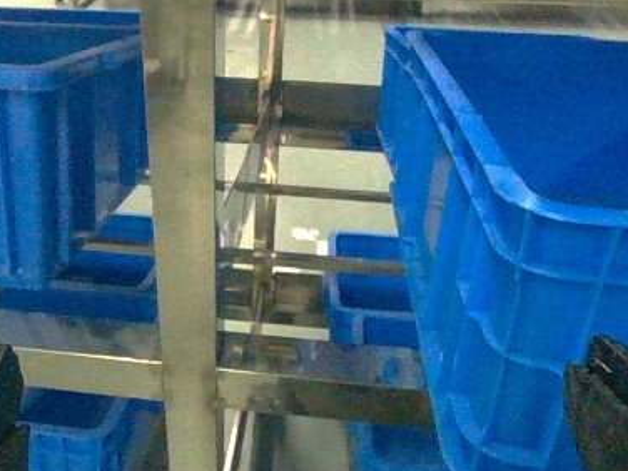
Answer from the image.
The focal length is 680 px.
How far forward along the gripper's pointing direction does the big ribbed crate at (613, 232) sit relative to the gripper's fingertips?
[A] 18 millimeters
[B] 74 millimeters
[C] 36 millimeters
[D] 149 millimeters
[D] 149 millimeters
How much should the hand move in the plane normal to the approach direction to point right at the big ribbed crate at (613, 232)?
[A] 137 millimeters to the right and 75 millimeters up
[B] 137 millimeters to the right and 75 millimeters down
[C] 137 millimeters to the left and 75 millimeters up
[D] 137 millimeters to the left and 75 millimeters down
[B] 137 millimeters to the right and 75 millimeters down
